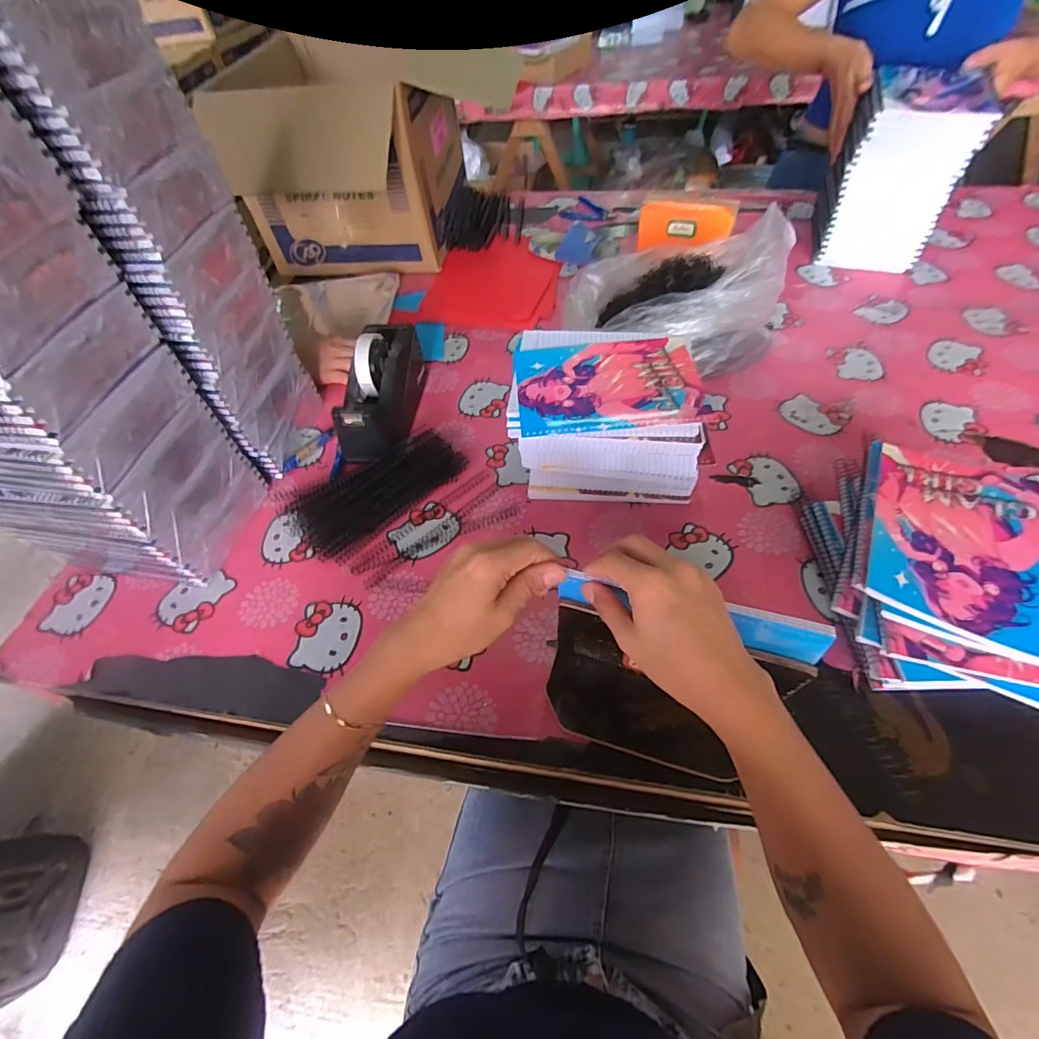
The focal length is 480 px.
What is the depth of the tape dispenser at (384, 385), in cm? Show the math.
Opposite edges: (404, 324), (357, 463)
Actual size ≈ 20.3 cm
Size in the image = √((404 - 357)² + (463 - 324)²) = 147 px
Distance = focal length × actual size / size in the image = 480 × 20.3 / 147 = 66.3 cm
